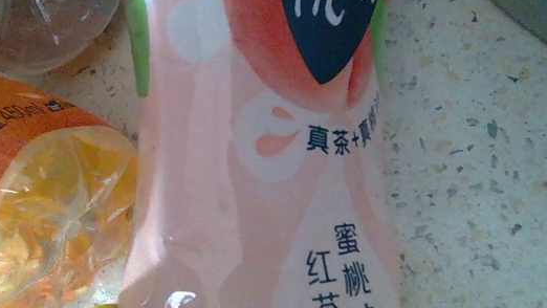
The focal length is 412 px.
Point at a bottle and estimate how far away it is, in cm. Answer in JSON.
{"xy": [256, 186], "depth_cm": 7.4}
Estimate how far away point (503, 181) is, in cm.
11.8
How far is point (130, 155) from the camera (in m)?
0.112
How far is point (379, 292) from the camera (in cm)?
7.7
